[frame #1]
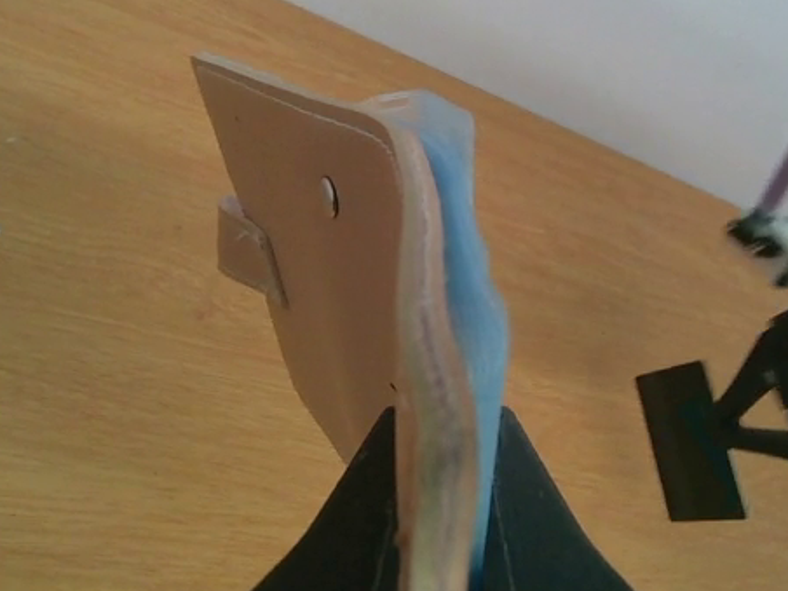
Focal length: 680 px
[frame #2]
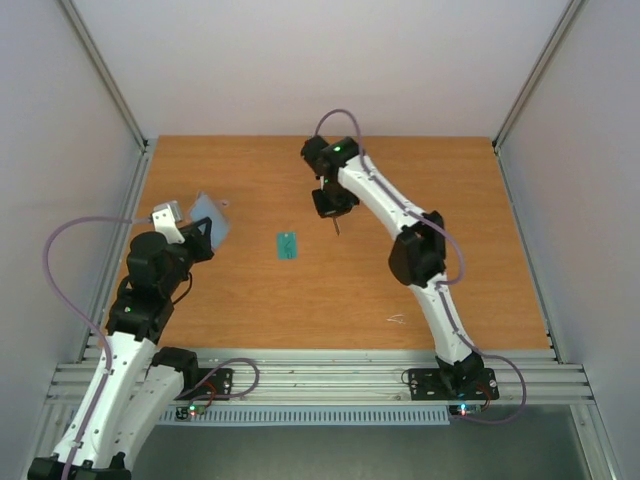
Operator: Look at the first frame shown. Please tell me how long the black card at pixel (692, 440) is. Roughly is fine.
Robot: My estimate is 0.08 metres.
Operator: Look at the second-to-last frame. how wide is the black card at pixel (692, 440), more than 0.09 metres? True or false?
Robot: false
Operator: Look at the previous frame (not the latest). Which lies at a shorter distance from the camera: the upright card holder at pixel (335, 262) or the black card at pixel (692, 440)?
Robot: The upright card holder.
